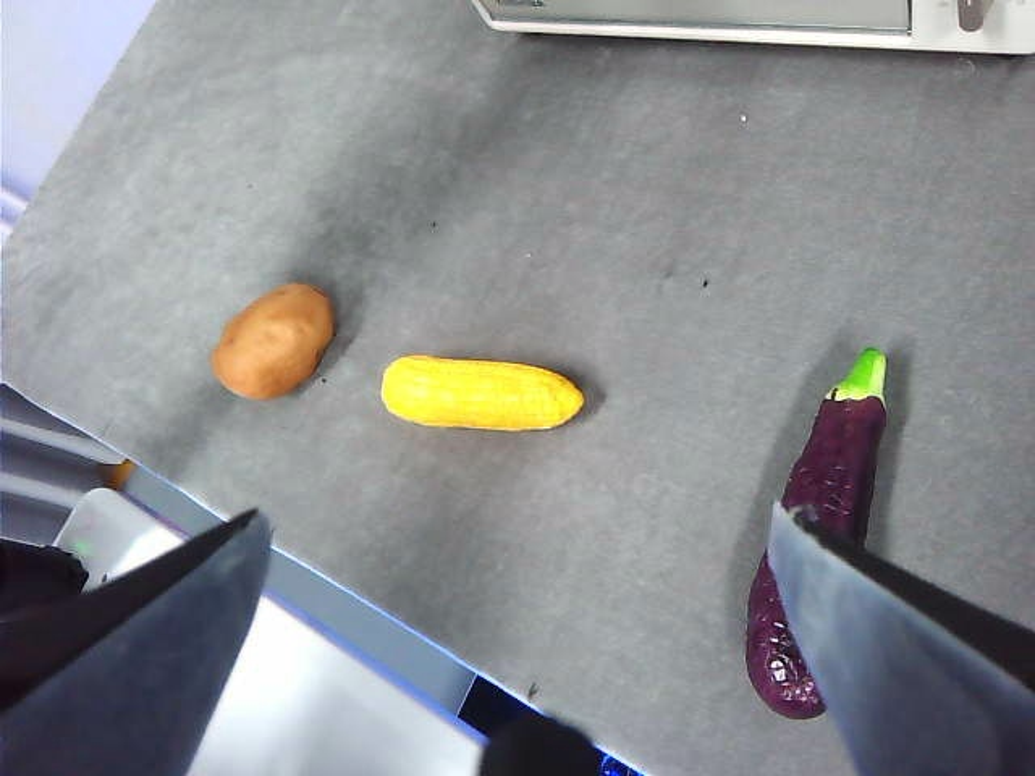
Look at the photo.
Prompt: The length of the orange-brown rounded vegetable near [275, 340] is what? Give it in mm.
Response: roughly 91 mm

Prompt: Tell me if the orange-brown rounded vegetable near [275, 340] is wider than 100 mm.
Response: no

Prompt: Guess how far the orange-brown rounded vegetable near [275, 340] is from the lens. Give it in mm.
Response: roughly 499 mm

